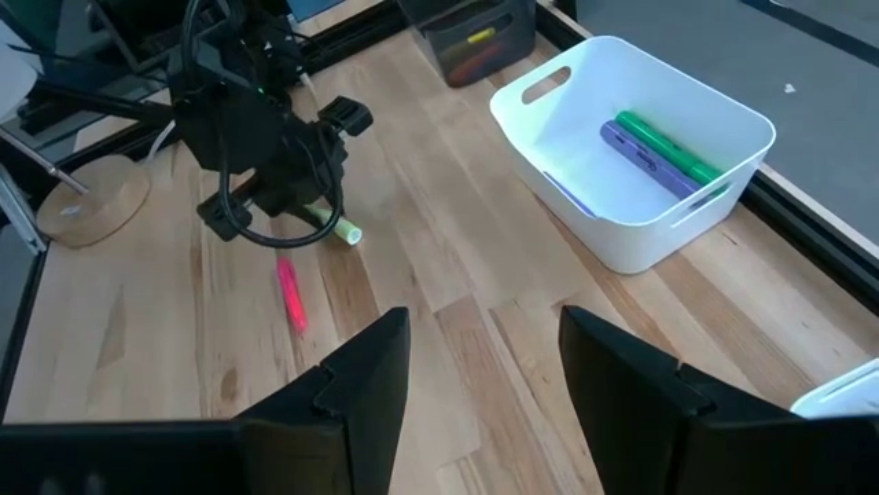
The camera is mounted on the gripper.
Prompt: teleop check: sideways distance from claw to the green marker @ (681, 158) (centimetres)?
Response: 19.1 cm right.

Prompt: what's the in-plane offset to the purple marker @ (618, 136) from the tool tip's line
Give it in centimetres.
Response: 15.1 cm right; 0.5 cm up.

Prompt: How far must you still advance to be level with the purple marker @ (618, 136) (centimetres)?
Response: Around 33.5 cm.

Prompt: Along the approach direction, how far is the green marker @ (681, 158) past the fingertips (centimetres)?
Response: Around 28.8 cm.

